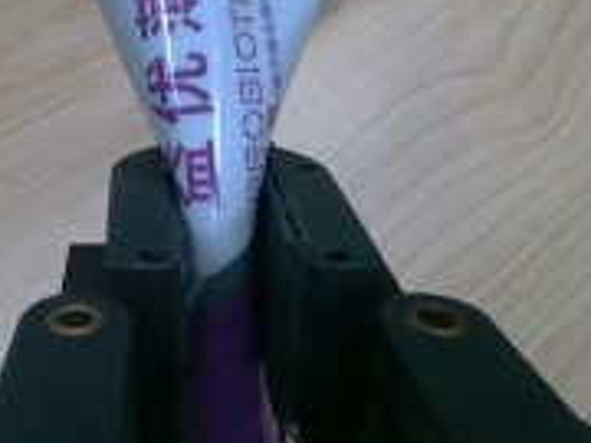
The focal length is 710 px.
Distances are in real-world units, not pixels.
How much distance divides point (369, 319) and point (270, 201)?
0.80 inches

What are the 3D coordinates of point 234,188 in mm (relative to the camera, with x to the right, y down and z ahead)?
(-8, -4, 91)

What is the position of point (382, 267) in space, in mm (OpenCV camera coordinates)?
(9, 5, 82)

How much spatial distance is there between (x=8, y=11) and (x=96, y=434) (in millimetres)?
217

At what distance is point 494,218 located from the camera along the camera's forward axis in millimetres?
249

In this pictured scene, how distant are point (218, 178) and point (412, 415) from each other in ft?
0.119

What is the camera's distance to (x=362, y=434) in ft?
0.279

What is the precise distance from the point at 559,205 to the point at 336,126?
0.249 feet

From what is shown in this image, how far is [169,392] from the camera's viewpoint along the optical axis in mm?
80

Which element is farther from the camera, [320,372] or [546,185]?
[546,185]

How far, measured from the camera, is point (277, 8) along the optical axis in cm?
9.0

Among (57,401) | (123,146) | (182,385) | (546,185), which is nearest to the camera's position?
(57,401)

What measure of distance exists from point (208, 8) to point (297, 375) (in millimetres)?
45

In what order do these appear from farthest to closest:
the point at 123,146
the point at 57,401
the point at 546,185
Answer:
the point at 546,185, the point at 123,146, the point at 57,401

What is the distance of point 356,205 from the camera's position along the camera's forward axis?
0.785ft

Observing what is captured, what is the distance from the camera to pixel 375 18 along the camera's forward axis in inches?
10.44

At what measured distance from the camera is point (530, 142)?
10.27 inches

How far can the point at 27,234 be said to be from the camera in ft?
0.693

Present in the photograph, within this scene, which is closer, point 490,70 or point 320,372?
point 320,372

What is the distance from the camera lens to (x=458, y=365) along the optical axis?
0.233 feet

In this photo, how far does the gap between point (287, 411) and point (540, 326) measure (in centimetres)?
17.0

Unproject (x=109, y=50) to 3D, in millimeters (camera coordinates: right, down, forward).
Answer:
(-64, -59, 238)

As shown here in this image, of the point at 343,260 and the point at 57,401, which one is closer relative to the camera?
the point at 57,401
